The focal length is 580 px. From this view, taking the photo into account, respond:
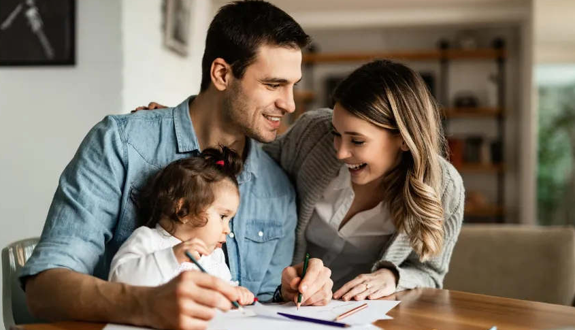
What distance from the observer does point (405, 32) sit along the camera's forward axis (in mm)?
7033

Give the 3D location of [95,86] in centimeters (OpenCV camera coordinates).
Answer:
(-97, -40, 294)

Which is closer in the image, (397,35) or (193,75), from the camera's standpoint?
(193,75)

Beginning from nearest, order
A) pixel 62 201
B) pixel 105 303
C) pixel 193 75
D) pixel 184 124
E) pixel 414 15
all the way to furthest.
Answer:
pixel 105 303
pixel 62 201
pixel 184 124
pixel 193 75
pixel 414 15

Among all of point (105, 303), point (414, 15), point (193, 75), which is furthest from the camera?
point (414, 15)

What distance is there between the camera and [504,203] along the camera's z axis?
6.85m

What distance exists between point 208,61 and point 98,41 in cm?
140

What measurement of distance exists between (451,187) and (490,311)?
1.70 feet

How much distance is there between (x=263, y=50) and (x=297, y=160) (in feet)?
1.34

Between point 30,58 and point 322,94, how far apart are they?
15.0ft

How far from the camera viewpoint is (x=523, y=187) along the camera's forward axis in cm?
594

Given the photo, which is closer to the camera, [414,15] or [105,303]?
[105,303]

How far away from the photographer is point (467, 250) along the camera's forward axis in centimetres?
269

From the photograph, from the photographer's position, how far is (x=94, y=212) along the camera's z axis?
4.44ft

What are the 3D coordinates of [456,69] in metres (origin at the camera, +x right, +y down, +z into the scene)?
(2.00, -1.14, 6.88)

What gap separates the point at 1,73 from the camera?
294 cm

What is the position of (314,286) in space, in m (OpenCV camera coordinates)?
(0.06, 0.27, 1.29)

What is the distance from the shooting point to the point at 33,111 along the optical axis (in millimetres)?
2951

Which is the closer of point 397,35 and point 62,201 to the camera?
point 62,201

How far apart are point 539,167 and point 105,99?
22.8ft

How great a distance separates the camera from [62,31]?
114 inches

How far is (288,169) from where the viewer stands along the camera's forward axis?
6.30ft

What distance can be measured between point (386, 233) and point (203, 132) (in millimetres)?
634
